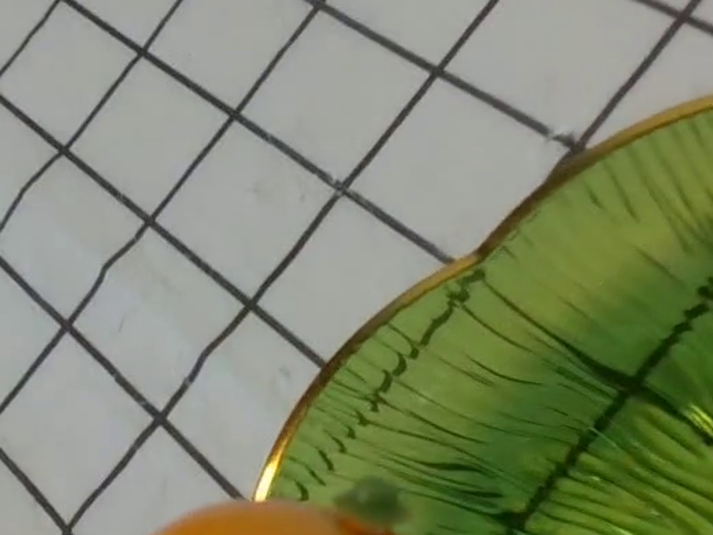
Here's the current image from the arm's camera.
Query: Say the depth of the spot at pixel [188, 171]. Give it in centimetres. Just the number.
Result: 38.4
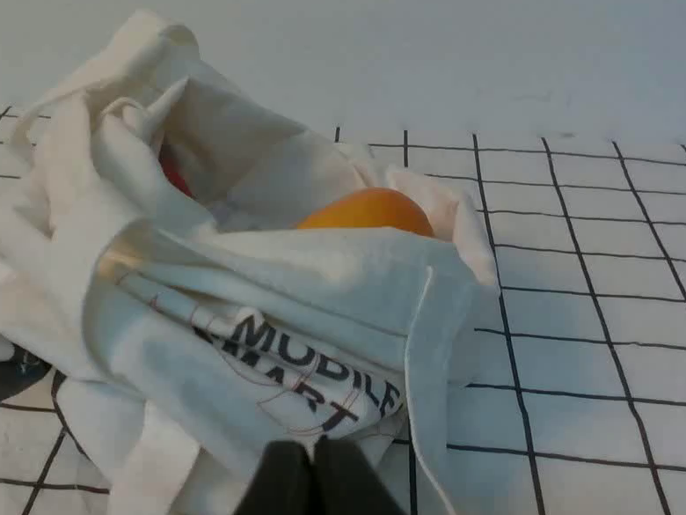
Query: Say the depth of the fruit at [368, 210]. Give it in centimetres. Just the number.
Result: 33.5
